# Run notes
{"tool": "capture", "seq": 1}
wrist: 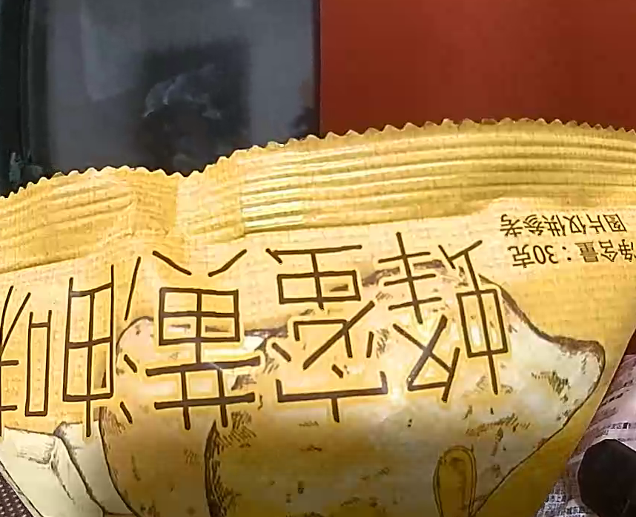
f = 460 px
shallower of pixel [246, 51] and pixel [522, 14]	Pixel [522, 14].
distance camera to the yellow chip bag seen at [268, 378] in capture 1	5.6 cm.
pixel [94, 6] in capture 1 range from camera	60.7 cm.
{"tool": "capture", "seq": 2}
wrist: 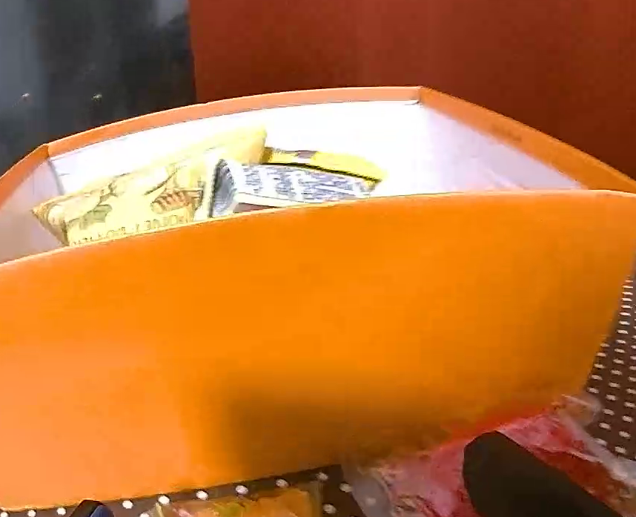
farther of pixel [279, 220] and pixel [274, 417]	Pixel [274, 417].
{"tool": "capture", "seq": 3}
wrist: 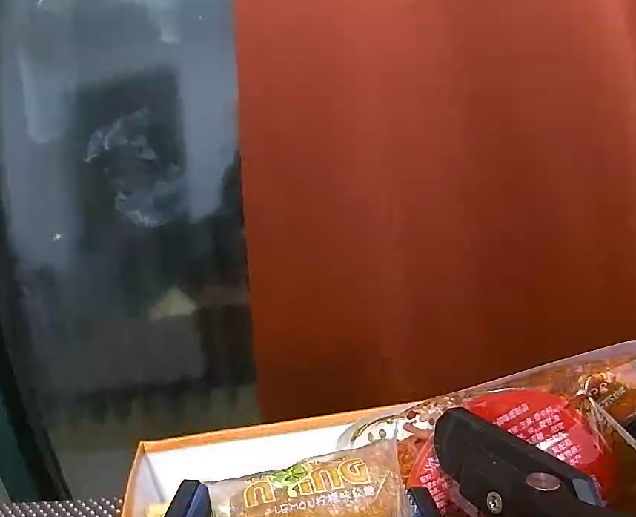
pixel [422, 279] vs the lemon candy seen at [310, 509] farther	Pixel [422, 279].
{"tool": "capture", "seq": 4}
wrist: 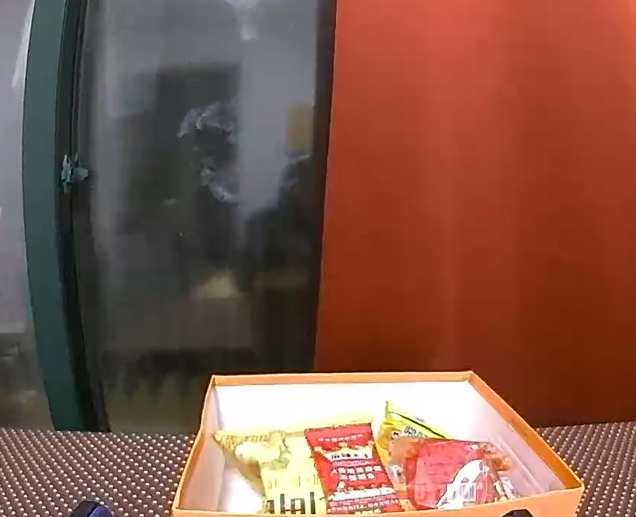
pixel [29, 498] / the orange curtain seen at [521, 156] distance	69.5 cm.
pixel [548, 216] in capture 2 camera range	13.3 cm.
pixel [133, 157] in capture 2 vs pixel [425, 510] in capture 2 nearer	Pixel [425, 510] in capture 2.
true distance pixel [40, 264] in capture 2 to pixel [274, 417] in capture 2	9.3 cm.
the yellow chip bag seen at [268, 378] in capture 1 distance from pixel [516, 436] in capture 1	3.6 cm.
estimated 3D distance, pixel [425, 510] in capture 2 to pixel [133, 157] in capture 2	29.9 cm.
